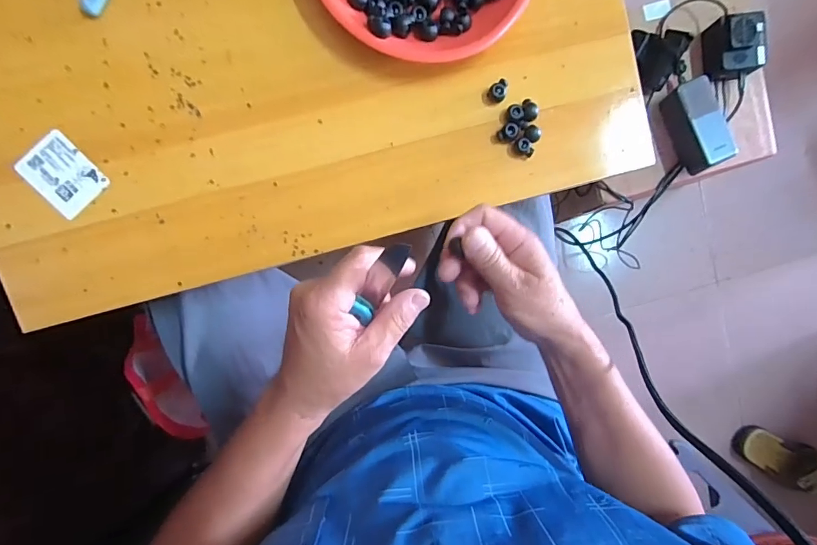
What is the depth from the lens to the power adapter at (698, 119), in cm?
65.0
